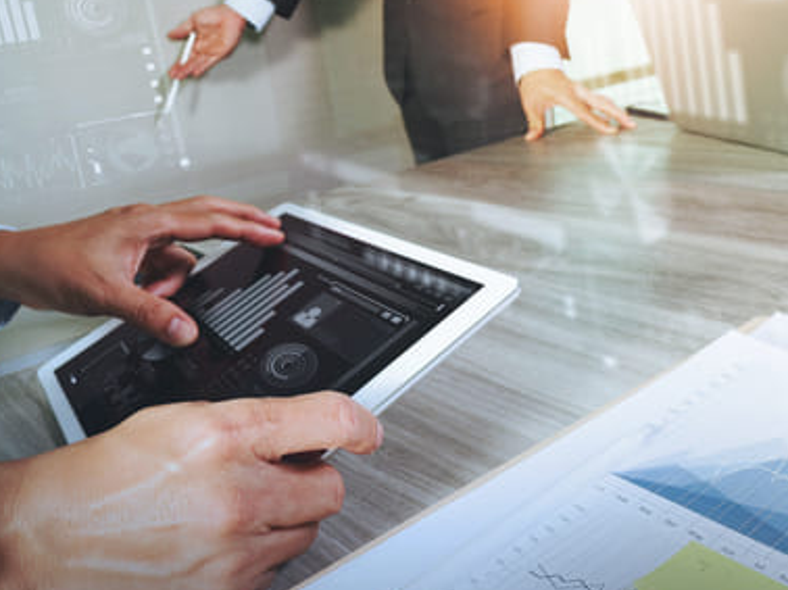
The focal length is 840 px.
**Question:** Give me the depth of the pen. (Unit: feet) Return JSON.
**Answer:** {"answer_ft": 4.6}

